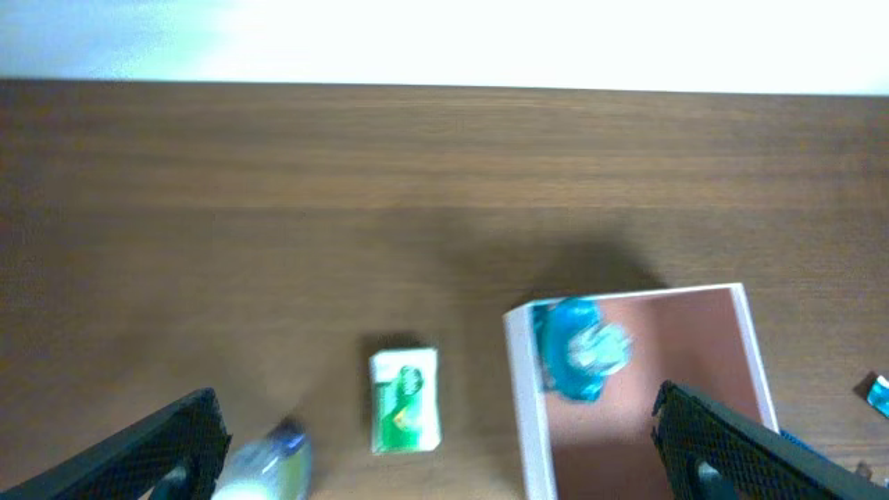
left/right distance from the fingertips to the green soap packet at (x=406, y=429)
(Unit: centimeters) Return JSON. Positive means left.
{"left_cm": 3.6}
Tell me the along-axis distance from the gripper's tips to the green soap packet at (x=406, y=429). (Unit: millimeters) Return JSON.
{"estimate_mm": 224}
